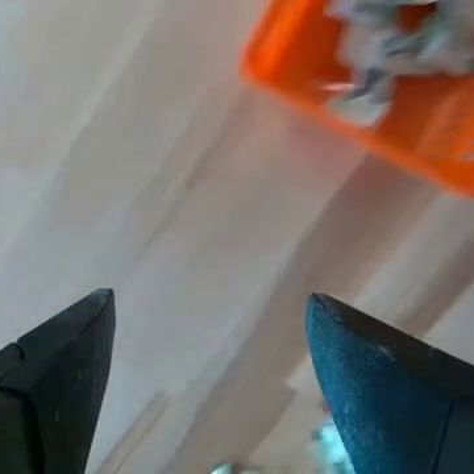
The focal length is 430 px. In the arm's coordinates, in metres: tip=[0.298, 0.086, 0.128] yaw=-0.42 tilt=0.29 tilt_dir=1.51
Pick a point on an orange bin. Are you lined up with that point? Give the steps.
Orange bin: pixel (452, 132)
Where the gripper would land: (222, 258)
Error right in the image ≈ 0.112 m
Error up in the image ≈ 0.064 m
Image right, in the arm's axes = (cos(yaw), sin(yaw)) = (cos(-0.42), sin(-0.42)) = (0.913, -0.408)
Image up, in the arm's axes = (-sin(yaw), cos(yaw)) = (0.408, 0.913)
Move = error right × image right + error up × image up = 0.112 × (0.913, -0.408) + 0.064 × (0.408, 0.913) = (0.128, 0.013) m
New position = tip + move = (0.298, 0.086) + (0.128, 0.013) = (0.426, 0.099) m
Distance to move = √(0.128² + 0.013²) = 0.129 m
Lined up (within 0.02 m)? 0.129 ≥ 0.02, so no
